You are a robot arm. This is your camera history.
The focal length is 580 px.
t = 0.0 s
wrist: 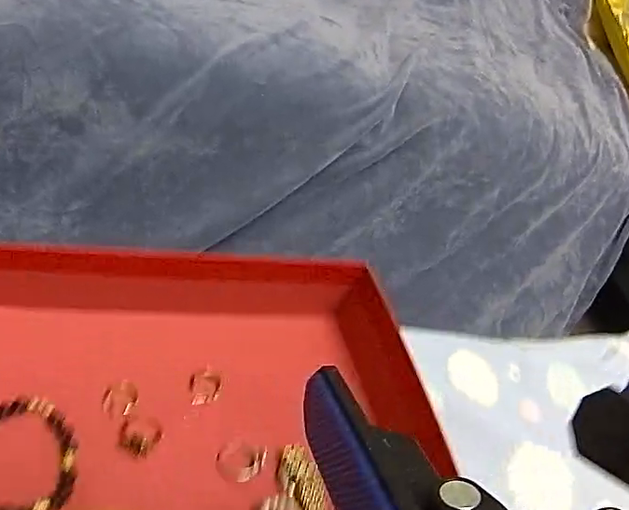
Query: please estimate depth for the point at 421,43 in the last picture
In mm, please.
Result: Estimated at 909mm.
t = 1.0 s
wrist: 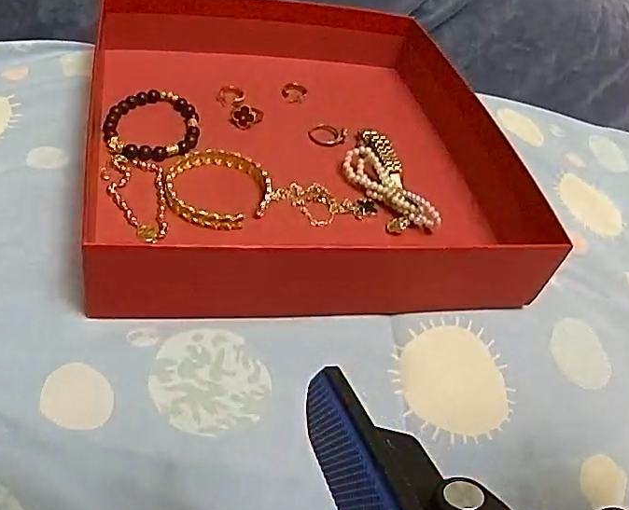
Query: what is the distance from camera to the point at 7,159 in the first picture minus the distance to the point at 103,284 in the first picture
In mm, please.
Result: About 320mm further away.
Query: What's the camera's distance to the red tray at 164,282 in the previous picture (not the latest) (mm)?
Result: It's roughly 310mm from the lens.
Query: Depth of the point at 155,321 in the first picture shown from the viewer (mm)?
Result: I'd estimate 323mm.
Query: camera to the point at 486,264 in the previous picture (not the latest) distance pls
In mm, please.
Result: Depth: 956mm.
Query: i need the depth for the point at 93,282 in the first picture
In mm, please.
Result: About 293mm.
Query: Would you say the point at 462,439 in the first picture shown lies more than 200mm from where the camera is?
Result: Yes
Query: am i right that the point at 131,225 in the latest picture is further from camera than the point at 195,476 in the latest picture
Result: Yes
